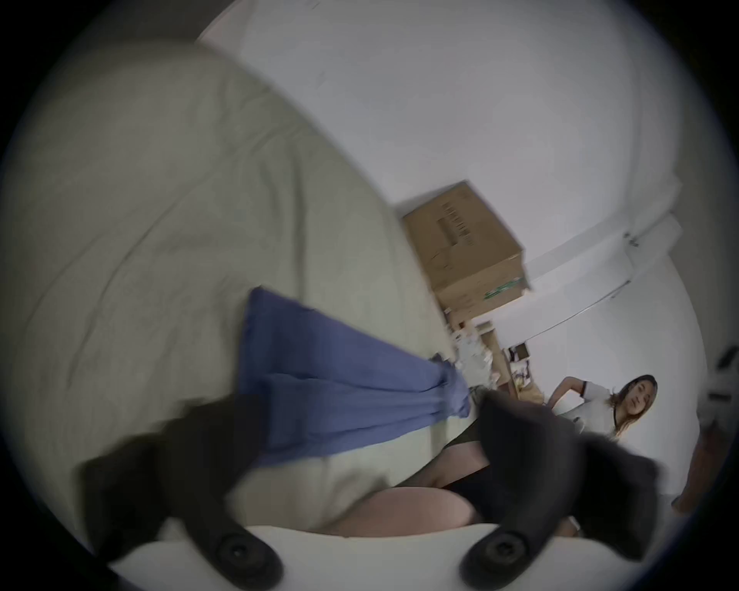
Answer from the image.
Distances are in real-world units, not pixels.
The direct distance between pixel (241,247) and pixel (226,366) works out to 11cm.
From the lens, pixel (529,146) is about 90cm away.
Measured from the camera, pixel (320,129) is 63cm away.
